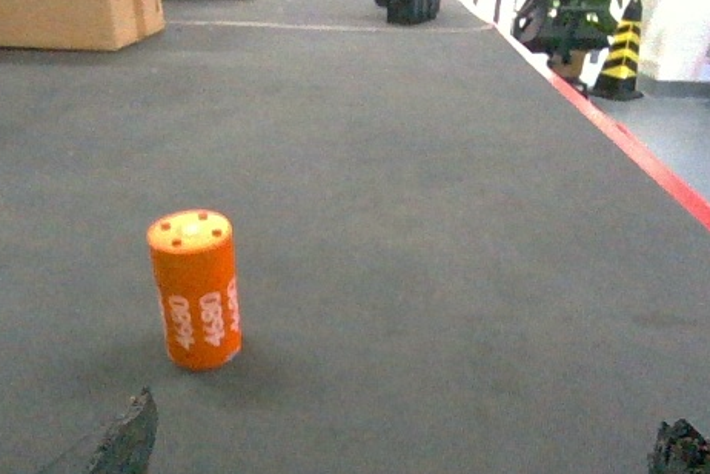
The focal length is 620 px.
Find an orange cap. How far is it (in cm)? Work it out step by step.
Location: (195, 288)
Edge pixels: (184, 209), (213, 368)
Span in the image = √((213 - 184)² + (368 - 209)²) = 162 px
Physical span ≈ 9.3 cm
Distance from the camera = focal length × physical span / span in the image = 620 × 9.3 / 162 = 35.6 cm
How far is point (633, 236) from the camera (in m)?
0.527
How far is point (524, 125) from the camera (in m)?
0.807
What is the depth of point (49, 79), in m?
0.954
